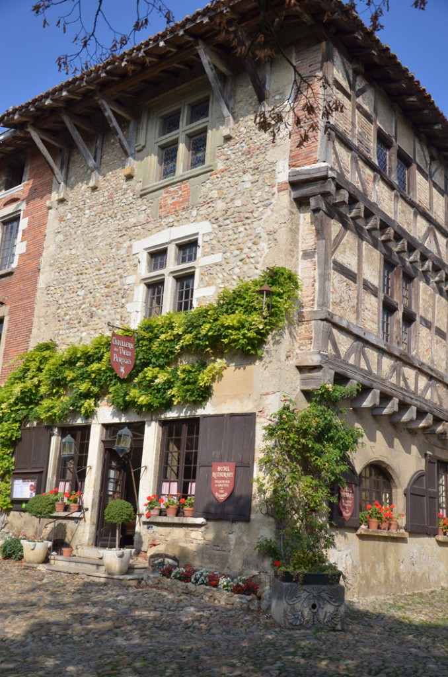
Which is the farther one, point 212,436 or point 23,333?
point 23,333

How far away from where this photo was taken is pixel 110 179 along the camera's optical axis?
46.3 feet

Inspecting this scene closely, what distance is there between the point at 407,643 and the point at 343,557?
272 centimetres

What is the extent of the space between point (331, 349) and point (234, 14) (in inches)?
217

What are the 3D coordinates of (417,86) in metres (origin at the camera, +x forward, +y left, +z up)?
(12.80, -3.56, 4.64)

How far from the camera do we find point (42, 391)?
1340 cm

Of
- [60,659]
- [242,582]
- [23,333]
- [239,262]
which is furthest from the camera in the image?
[23,333]

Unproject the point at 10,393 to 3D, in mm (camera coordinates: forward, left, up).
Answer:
(13961, 4283, -1109)

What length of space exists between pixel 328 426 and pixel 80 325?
5.87 m

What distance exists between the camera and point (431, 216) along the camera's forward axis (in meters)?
14.1

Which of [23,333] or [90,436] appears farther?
[23,333]

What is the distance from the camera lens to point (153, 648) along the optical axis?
22.5 feet

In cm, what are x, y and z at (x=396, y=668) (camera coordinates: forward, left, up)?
(664, -165, -315)

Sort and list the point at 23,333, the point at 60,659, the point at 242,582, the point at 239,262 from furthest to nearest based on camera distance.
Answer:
the point at 23,333 > the point at 239,262 > the point at 242,582 > the point at 60,659

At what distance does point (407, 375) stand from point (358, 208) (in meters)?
3.26

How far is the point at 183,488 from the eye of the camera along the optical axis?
11.2 meters

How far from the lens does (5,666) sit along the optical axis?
6043mm

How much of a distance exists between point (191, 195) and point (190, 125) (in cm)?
148

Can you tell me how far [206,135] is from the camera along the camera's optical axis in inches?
506

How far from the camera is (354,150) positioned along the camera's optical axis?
1168cm

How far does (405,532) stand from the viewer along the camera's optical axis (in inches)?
481

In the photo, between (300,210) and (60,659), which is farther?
(300,210)

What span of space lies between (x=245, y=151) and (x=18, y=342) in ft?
21.8
